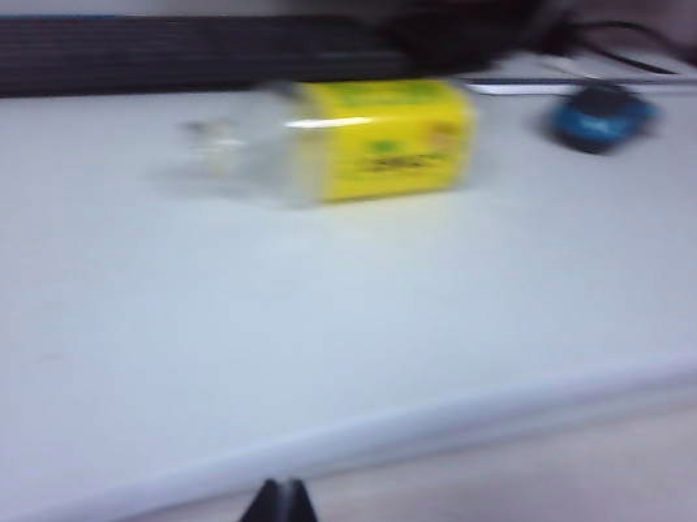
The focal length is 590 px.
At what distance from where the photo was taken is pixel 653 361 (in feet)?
0.841

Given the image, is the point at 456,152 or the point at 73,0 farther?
the point at 73,0

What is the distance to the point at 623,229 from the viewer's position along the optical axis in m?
0.344

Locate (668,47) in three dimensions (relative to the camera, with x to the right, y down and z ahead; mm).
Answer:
(357, -238, 664)

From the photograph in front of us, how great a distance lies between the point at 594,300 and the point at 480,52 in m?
0.339

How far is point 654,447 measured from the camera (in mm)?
292

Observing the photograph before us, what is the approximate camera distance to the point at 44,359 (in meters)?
0.222

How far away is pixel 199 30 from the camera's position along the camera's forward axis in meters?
0.483

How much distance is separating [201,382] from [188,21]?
0.383 m

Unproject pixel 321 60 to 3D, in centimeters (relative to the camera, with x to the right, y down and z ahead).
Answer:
(-2.1, -15.5, 45.7)

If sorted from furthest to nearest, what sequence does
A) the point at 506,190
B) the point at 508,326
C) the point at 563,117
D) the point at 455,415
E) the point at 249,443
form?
the point at 563,117 > the point at 506,190 > the point at 508,326 > the point at 455,415 > the point at 249,443

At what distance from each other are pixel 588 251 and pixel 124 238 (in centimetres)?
24.0

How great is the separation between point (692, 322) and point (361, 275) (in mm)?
157

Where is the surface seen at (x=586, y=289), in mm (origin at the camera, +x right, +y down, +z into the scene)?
(117, 14, 292)

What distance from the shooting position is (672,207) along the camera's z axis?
1.218 ft

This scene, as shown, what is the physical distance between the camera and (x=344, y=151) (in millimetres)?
306

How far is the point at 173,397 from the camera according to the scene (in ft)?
0.702

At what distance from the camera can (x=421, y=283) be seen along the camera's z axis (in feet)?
0.932

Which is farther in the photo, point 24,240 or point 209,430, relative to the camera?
point 24,240

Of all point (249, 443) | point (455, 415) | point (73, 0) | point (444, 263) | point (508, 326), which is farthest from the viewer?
point (73, 0)

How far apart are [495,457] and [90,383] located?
0.181m

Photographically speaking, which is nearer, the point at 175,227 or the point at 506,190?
the point at 175,227

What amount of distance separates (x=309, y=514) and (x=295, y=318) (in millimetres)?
171
